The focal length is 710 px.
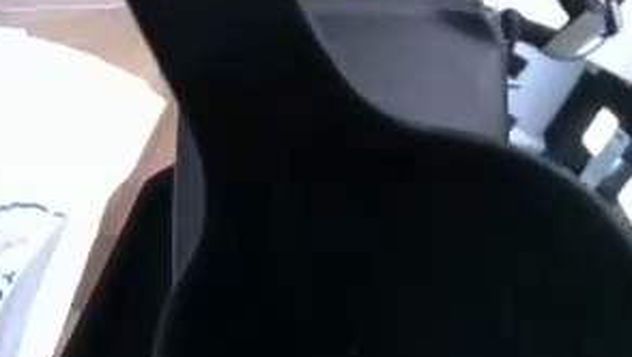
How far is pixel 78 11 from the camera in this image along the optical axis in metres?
0.52

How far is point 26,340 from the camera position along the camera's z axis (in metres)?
0.42

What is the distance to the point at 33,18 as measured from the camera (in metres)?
0.47

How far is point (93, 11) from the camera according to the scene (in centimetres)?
54.5

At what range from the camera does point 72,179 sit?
352 mm

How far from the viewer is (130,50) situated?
652 mm
